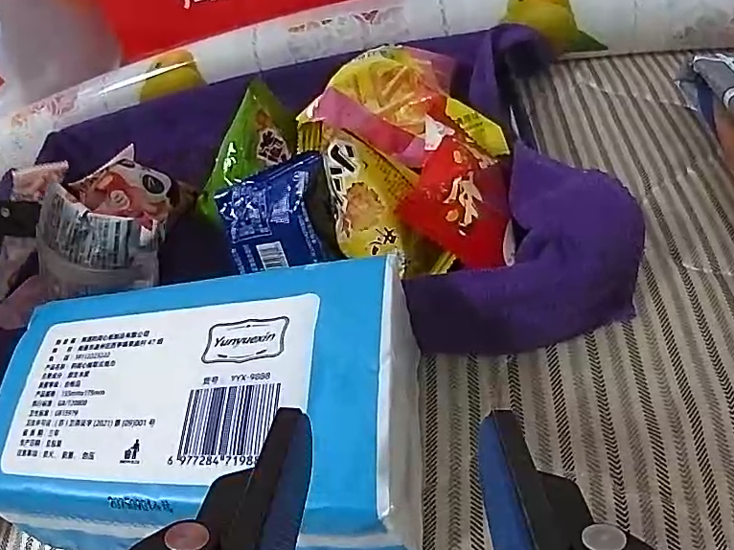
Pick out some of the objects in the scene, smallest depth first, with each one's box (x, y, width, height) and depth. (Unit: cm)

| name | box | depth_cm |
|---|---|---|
| red snack bag | [396, 132, 118, 136] | 22.7 |
| yellow snack bag | [299, 123, 156, 155] | 23.4 |
| blue snack bag | [214, 151, 126, 122] | 24.2 |
| green snack bag | [198, 79, 98, 144] | 27.2 |
| yellow snack bag | [298, 47, 155, 122] | 28.4 |

